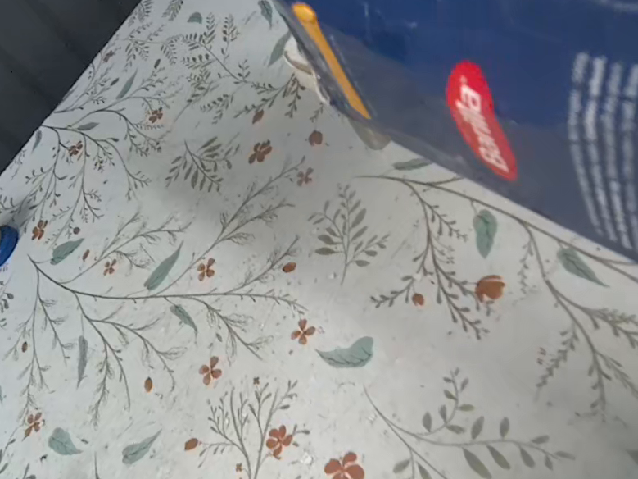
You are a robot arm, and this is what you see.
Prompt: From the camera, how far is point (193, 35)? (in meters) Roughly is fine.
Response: 0.47 meters

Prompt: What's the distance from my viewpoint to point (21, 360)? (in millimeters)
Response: 359 millimeters

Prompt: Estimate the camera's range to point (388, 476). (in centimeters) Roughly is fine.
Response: 21 centimeters

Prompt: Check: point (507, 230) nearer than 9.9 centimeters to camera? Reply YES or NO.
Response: NO

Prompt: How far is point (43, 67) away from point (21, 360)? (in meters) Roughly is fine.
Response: 0.33 meters

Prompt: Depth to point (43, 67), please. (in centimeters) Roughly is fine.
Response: 57 centimeters

